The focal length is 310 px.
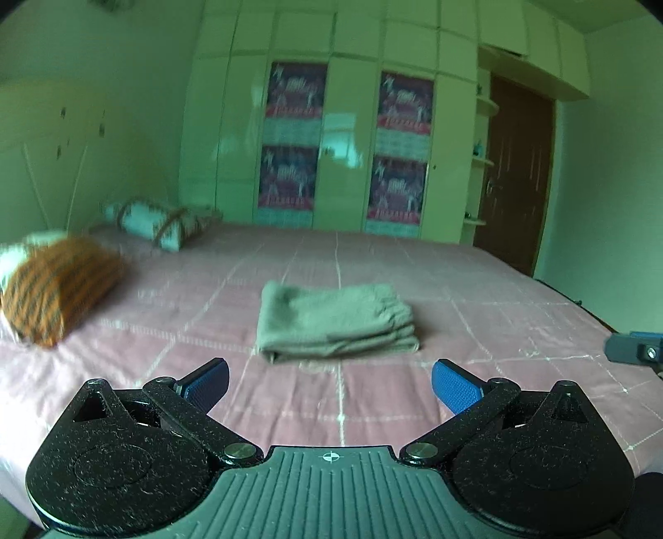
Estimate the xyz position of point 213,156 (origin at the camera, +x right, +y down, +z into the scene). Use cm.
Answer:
(-87.6, -95.3, 194.5)

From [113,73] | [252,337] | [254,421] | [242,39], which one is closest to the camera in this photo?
[254,421]

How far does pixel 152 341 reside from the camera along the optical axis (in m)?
0.49

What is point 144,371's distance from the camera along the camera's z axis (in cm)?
40.8

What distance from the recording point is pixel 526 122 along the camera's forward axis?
2334 mm

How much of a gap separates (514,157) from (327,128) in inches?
74.51

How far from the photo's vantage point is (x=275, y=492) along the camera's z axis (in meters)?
0.05

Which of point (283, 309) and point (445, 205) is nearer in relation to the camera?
point (283, 309)

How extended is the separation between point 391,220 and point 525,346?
1695 millimetres

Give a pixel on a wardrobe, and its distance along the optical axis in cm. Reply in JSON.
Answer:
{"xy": [344, 137], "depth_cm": 195.3}

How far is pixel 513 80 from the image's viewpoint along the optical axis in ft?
7.13

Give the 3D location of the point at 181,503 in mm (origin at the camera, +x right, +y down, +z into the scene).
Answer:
(-30, 41, 44)

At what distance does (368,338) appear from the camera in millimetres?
548

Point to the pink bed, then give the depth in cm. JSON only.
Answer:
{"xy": [476, 290], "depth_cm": 90.6}

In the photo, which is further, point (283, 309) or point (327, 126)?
point (327, 126)

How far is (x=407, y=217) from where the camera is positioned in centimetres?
216.3

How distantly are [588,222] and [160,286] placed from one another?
321.5 cm

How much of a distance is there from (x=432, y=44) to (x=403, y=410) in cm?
246.9

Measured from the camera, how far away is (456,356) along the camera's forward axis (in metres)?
0.55
